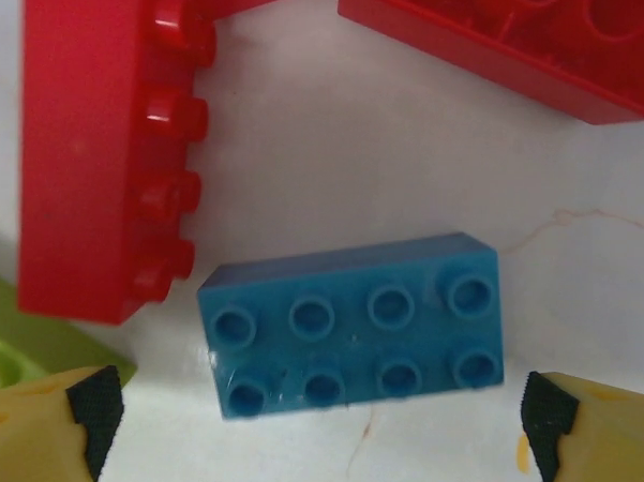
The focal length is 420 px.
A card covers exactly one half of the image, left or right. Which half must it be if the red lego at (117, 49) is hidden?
left
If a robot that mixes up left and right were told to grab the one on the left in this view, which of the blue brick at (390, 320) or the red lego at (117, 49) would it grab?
the blue brick
